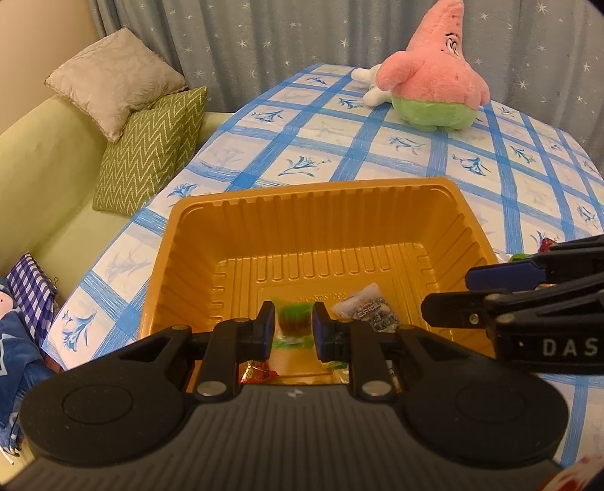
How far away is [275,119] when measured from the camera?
0.464 m

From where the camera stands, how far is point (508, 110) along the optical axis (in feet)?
1.656

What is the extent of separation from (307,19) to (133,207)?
0.776 metres

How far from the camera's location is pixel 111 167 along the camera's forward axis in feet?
2.593

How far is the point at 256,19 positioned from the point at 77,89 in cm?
66.9

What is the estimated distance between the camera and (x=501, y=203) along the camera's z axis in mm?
308

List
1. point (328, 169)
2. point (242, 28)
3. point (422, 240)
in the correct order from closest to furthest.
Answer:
point (422, 240)
point (328, 169)
point (242, 28)

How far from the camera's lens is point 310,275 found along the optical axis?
0.266 metres

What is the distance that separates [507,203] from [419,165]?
0.140m

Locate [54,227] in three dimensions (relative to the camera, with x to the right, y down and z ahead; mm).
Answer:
(-914, -44, 782)

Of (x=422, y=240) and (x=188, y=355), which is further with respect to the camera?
(x=422, y=240)

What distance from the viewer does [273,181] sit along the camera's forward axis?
361mm

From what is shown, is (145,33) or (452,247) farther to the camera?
(145,33)

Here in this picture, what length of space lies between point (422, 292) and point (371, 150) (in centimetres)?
23.1

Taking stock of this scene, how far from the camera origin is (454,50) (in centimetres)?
32.7

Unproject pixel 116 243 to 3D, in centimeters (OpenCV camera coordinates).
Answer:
(-23.1, 0.5, 31.2)

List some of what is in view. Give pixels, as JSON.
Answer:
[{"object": "blurred green candy", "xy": [293, 321]}]

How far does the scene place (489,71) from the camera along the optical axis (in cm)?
48.2
